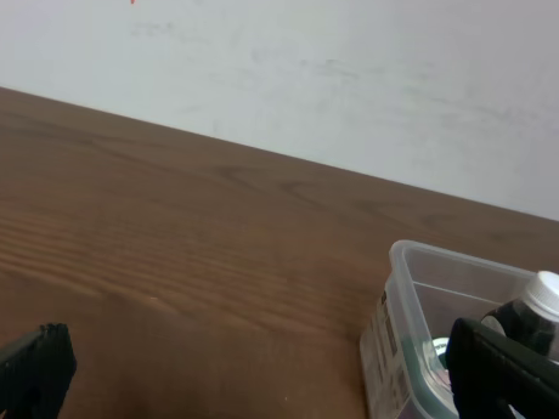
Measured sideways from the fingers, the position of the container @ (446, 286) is fifteen centimetres to the right.
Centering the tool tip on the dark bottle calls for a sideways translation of nineteen centimetres to the right.
